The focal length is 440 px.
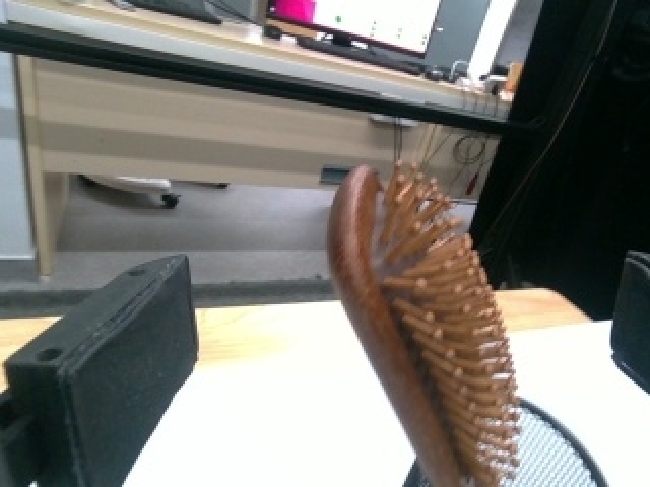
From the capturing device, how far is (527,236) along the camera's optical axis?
1.424 metres

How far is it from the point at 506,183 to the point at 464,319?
1.380 meters

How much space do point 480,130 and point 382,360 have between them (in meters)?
1.206

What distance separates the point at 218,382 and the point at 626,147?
1416mm

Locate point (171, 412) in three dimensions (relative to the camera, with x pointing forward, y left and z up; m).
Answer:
(0.296, 0.100, -0.111)

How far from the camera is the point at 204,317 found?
40.8cm

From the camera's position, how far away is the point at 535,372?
40.9 centimetres

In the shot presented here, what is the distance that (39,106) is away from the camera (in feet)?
3.706

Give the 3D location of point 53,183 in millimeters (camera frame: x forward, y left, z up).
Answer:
(1409, 826, 184)

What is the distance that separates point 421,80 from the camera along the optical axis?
145.0 cm

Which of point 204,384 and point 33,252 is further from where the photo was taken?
point 33,252

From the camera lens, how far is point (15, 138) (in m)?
1.117

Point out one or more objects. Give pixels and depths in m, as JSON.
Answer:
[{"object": "brush", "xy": [374, 283], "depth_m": 0.120}]

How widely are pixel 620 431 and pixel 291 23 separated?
4.967 ft

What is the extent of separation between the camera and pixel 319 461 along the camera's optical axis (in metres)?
0.285

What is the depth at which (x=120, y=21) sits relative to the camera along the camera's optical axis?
1064 mm

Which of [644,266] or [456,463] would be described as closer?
[644,266]

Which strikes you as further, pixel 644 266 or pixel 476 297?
pixel 476 297
